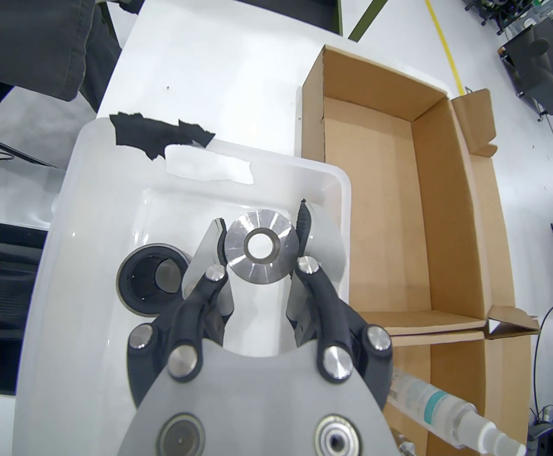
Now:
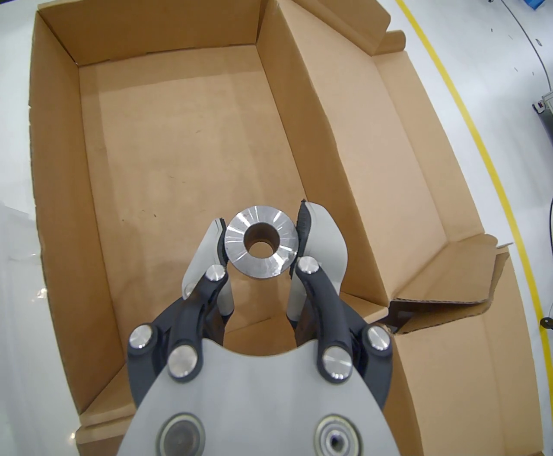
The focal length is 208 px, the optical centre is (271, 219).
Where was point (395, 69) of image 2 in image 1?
[481, 168]
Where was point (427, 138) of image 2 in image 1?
[493, 225]
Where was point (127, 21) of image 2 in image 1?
[359, 80]
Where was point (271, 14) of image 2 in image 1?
[441, 113]
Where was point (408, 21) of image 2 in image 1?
hidden
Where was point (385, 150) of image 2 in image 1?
[480, 225]
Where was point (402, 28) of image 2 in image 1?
hidden
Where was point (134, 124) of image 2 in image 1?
[334, 146]
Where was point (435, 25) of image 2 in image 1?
hidden
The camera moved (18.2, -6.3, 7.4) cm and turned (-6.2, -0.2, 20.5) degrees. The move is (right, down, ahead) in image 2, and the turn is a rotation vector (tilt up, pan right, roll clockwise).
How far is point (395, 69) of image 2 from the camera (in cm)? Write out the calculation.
Same point in image 1: (481, 168)
Lens distortion: too large to triangulate
Depth by eye ≈ 30.9 cm
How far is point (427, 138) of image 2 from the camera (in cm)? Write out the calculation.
Same point in image 1: (493, 225)
Lens distortion: too large to triangulate
Depth by eye ≈ 29.3 cm
